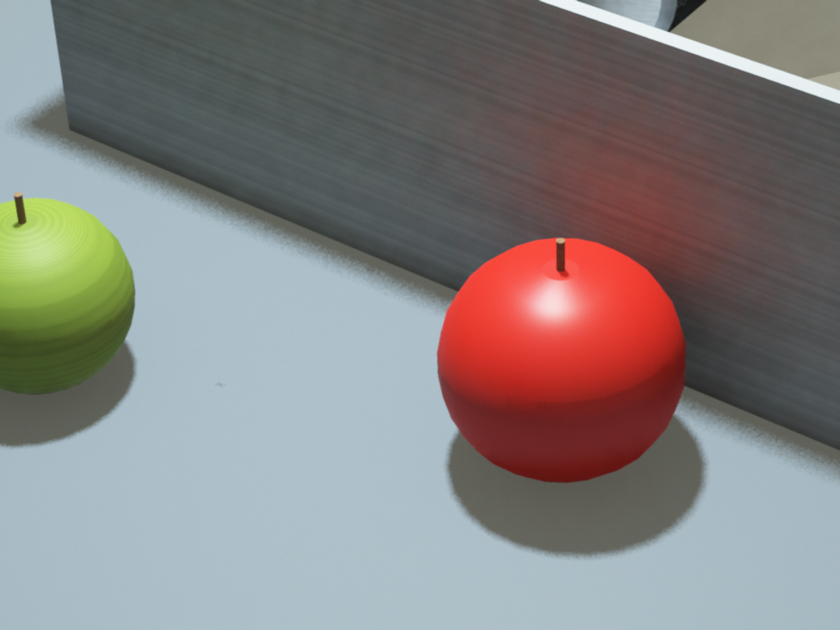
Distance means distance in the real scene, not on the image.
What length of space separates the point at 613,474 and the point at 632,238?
0.232 ft

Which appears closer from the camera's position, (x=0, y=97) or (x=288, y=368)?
(x=288, y=368)

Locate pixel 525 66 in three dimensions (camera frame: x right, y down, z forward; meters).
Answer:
(0.031, -0.073, 0.771)

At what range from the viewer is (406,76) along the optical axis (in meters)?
0.804

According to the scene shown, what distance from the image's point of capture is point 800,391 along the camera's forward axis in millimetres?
773

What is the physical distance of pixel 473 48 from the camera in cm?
78.0

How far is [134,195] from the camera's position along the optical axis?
892 millimetres

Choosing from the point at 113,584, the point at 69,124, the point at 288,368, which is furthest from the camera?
the point at 69,124

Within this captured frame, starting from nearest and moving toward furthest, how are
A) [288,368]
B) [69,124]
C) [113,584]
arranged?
[113,584], [288,368], [69,124]

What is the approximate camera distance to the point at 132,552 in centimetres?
75.4

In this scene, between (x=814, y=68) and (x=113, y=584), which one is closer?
(x=113, y=584)

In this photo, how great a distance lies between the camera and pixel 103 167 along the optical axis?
2.972 feet

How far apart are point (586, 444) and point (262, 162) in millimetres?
188

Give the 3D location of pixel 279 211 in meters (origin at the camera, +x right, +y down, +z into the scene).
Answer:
(-0.047, -0.035, 0.877)

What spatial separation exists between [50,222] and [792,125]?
22.4cm

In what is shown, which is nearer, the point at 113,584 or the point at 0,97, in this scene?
the point at 113,584

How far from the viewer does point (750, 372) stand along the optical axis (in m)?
0.782

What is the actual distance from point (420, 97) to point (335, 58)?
3.3cm

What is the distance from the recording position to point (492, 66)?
77.9 centimetres

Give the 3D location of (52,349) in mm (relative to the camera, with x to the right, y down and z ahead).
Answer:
(-109, 10, 780)

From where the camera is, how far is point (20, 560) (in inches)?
29.65

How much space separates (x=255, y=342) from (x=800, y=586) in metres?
0.196
